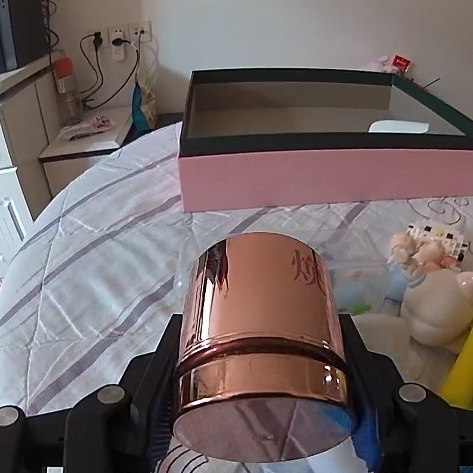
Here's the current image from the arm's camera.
**Question:** camera-relative depth of the box at (264, 136) versus the yellow marker at (460, 389): closer or farther?
**Answer:** farther

**Question:** Does the width of the rose-gold metal can at (260, 371) exceed 3 cm? Answer yes or no.
**Answer:** Yes.

**Question:** If you start at the box at (264, 136) and move toward the yellow marker at (460, 389) in the picture, do you go down or up?
**Answer:** down

**Question:** Which horizontal direction does the yellow marker at (460, 389) take toward the box at (264, 136) in this image, right or left?
**Answer:** left

**Question:** Moving the yellow marker at (460, 389) horizontally to reach the rose-gold metal can at (260, 371): right or left?
**Answer:** left

**Question:** To drag the rose-gold metal can at (260, 371) across to the box at (264, 136), does it go up or down in the image?
**Answer:** up

**Question:** hey, quick one: if someone slid the box at (264, 136) over to the rose-gold metal can at (260, 371), would it be getting closer to the camera or farther from it?
**Answer:** closer

